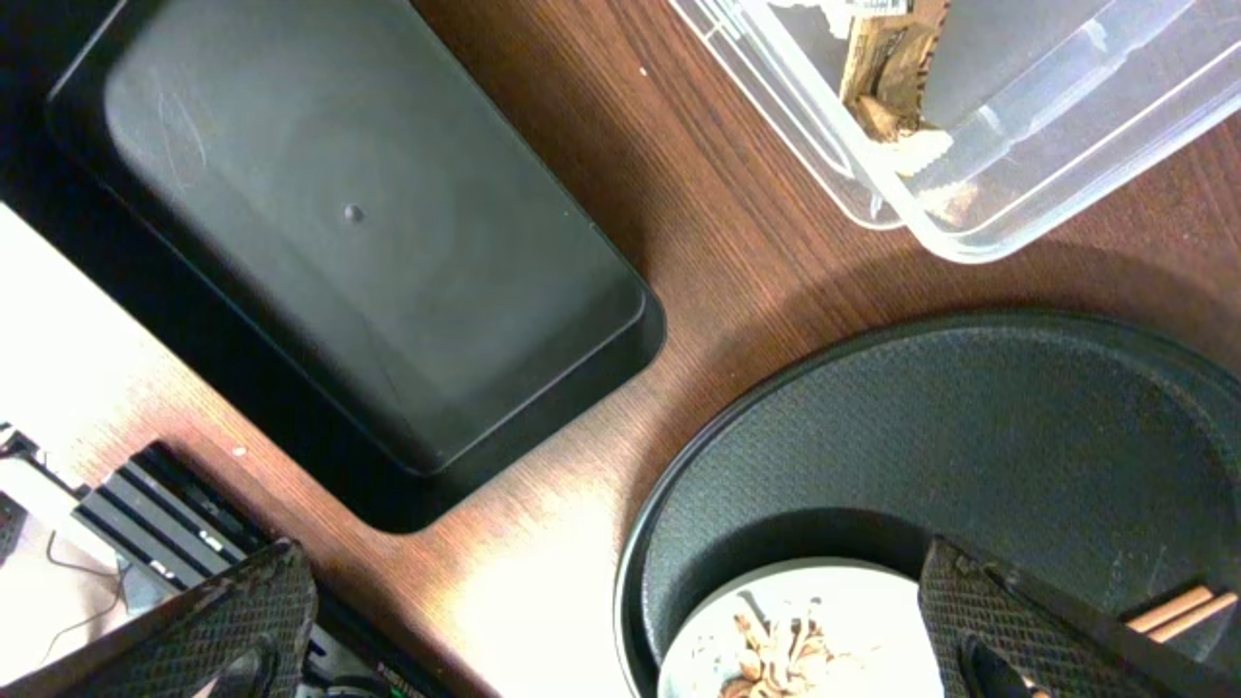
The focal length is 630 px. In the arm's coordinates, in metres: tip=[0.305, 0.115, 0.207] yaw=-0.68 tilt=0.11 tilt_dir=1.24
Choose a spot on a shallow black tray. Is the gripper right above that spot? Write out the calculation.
Shallow black tray: at (286, 126)
Spot straight below the gripper: (636, 271)
Offset right in the picture ~ -0.161 m
Offset up in the picture ~ 0.062 m
Picture right, in the arm's axes = (cos(yaw), sin(yaw)) = (cos(-0.68), sin(-0.68)) = (0.778, -0.629)
Picture up, in the arm's axes = (-sin(yaw), cos(yaw)) = (0.629, 0.778)
Move = offset right * picture right + offset up * picture up = -0.161 * (0.778, -0.629) + 0.062 * (0.629, 0.778) = (-0.086, 0.150) m
Target = tip + move = (0.305, 0.115) + (-0.086, 0.150) = (0.219, 0.265) m
Length of the move = sqrt((-0.086)**2 + 0.150**2) = 0.173 m
Lined up (within 0.02 m)? 0.173 >= 0.02, so no
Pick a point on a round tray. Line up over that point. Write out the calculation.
Round tray: at (1022, 433)
Spot straight below the gripper: (636, 271)
Offset right in the picture ~ 0.199 m
Offset up in the picture ~ -0.084 m
Picture right, in the arm's axes = (cos(yaw), sin(yaw)) = (cos(-0.68), sin(-0.68)) = (0.778, -0.629)
Picture up, in the arm's axes = (-sin(yaw), cos(yaw)) = (0.629, 0.778)
Move = offset right * picture right + offset up * picture up = 0.199 * (0.778, -0.629) + (-0.084) * (0.629, 0.778) = (0.102, -0.191) m
Target = tip + move = (0.305, 0.115) + (0.102, -0.191) = (0.407, -0.076) m
Length of the move = sqrt(0.102**2 + (-0.191)**2) = 0.217 m
Lined up already (within 0.02 m)? 0.217 >= 0.02, so no
